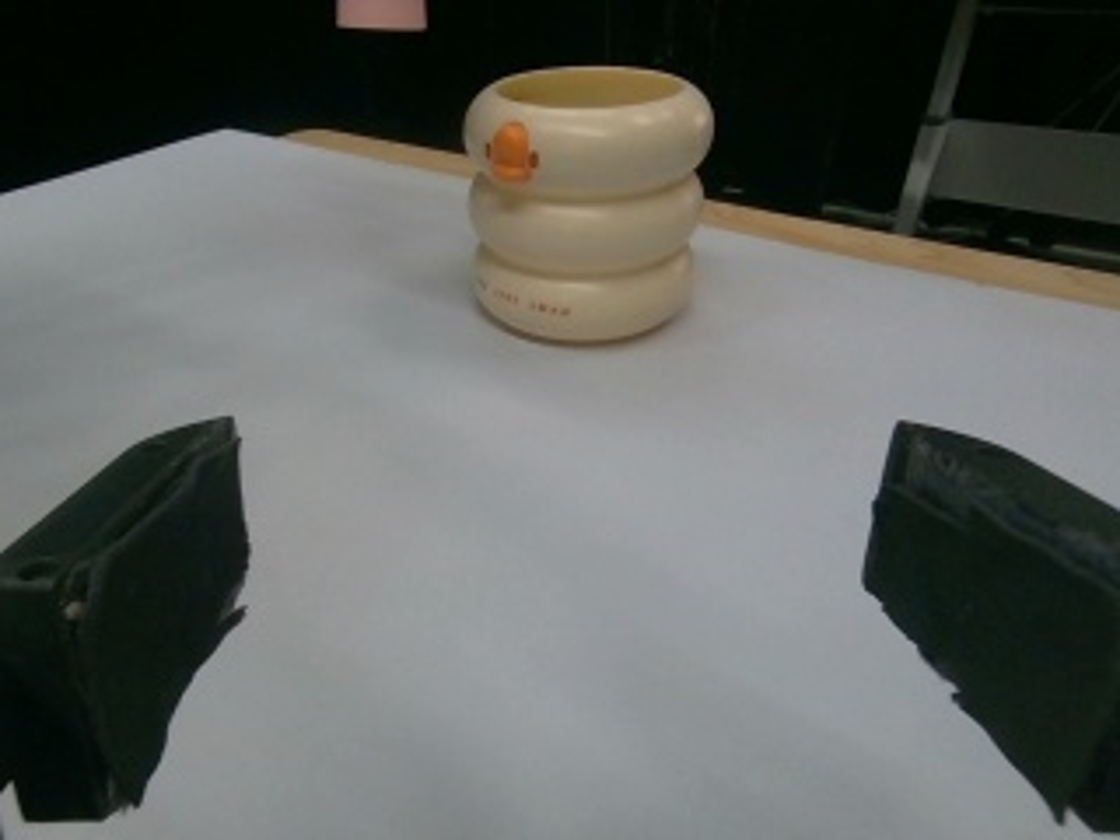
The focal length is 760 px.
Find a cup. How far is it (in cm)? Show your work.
Location: (586, 197)
Endpoints: (470, 204), (698, 204)
Size in pixels = 698 - 470 = 228 px
Physical size: about 9.4 cm
Depth = focal length * physical size / size in pixels = 760 * 9.4 / 228 = 31.3 cm
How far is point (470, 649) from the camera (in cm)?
20.7
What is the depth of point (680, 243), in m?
0.32
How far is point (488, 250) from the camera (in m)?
0.34
